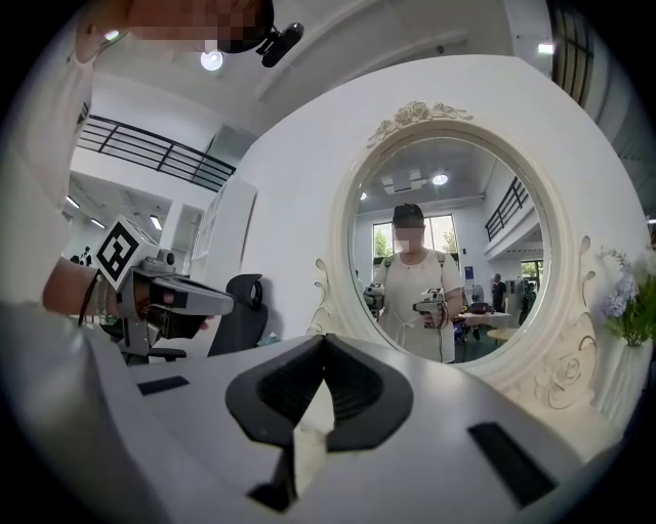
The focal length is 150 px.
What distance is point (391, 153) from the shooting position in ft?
1.261

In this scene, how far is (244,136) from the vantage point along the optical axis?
10.227 feet

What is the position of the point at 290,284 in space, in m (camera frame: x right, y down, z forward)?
(-0.160, 0.105, 0.636)

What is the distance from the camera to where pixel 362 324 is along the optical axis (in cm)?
30.6

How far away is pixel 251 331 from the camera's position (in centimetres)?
58.7

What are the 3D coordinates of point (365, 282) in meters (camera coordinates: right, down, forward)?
(0.087, 0.057, 0.358)

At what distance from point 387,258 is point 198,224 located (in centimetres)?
393.7

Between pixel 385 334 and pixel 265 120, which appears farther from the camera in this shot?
pixel 265 120

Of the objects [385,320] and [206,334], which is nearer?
[385,320]

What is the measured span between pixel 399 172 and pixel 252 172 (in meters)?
1.864

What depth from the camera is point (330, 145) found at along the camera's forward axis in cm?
65.3

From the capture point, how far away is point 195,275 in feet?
4.142

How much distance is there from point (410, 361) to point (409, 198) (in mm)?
396

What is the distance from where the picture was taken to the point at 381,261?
0.363 m

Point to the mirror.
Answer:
(451, 256)

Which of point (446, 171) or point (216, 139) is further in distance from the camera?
point (216, 139)

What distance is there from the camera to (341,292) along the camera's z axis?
0.349 m

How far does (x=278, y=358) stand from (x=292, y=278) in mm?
576
